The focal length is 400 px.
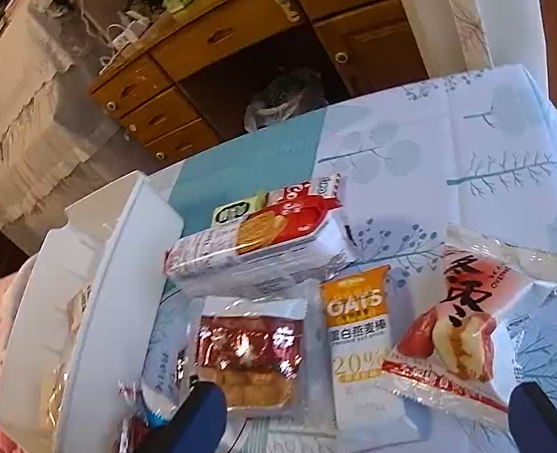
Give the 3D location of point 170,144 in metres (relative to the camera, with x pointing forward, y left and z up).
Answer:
(1.378, 0.397, 0.297)

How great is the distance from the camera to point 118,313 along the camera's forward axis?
33.4cm

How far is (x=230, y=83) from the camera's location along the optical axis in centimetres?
134.5

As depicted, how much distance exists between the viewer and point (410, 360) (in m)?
0.190

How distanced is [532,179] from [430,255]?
0.094m

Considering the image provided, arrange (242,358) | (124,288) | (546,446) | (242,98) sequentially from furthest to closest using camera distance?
(242,98)
(124,288)
(242,358)
(546,446)

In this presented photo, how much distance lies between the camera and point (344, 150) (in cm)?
35.9

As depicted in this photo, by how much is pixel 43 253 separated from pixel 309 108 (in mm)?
1040

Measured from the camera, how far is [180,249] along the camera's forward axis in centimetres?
31.3

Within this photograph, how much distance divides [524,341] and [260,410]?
0.163 m

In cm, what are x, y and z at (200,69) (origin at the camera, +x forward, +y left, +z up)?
(107.9, 24.4, 45.7)

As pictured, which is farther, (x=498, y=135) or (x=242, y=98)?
(x=242, y=98)

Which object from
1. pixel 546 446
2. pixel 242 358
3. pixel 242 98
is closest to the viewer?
pixel 546 446

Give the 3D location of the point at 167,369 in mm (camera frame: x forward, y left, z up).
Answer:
(332, 105, -124)

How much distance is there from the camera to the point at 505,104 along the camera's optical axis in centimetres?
28.7

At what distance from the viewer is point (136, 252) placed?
364 millimetres

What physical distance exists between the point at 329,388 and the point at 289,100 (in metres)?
1.228

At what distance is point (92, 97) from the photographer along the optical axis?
51.78 inches

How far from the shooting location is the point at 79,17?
1.219 meters

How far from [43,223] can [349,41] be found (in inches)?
66.96

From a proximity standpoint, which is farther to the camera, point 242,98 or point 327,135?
point 242,98

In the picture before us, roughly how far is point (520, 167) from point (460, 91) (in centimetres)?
11.3

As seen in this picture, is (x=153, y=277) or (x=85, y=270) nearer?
(x=153, y=277)
